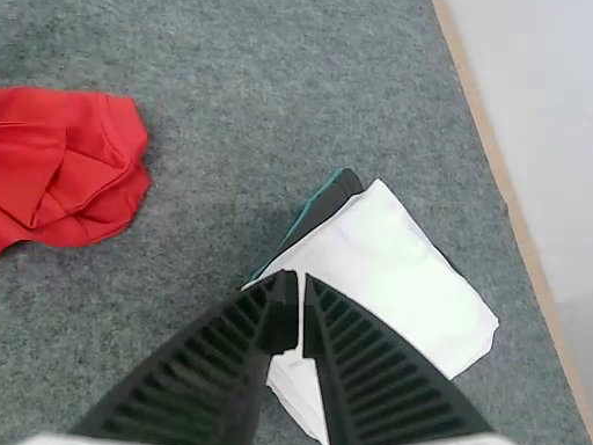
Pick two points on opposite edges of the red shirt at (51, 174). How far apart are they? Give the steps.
Physical span ≈ 10.8 cm
Opposite edges: (51, 89), (51, 245)
Apparent span = 245 − 89 = 156 px
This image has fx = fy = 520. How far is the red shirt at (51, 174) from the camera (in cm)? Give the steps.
Depth = focal length × physical span ÷ apparent span = 520 × 10.8 ÷ 156 = 36.0 cm
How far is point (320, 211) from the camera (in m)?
0.399
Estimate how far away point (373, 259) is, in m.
0.378
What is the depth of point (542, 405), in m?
0.472
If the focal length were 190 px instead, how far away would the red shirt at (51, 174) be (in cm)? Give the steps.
Depth = focal length × physical span ÷ apparent span = 190 × 10.8 ÷ 156 = 13.2 cm
